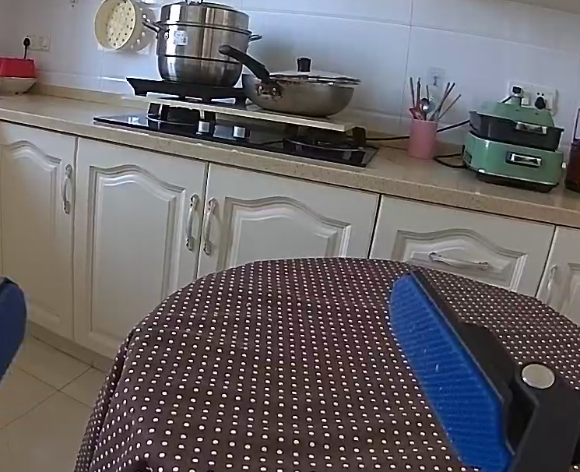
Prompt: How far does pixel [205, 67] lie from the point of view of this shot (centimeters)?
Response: About 131.4 centimeters

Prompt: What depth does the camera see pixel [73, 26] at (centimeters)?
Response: About 174.3 centimeters

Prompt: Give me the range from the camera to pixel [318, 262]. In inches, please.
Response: About 28.3 inches

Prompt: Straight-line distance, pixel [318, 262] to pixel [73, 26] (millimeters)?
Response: About 1666 millimeters

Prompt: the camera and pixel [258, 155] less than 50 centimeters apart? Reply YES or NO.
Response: NO

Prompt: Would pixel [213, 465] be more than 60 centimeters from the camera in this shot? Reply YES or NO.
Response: NO

